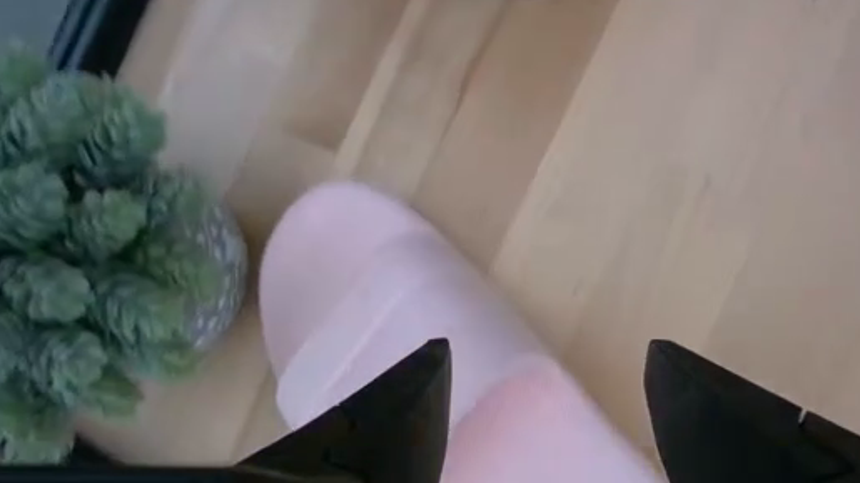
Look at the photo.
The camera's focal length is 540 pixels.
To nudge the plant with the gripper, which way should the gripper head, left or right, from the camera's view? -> left
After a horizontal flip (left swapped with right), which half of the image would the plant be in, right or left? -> right
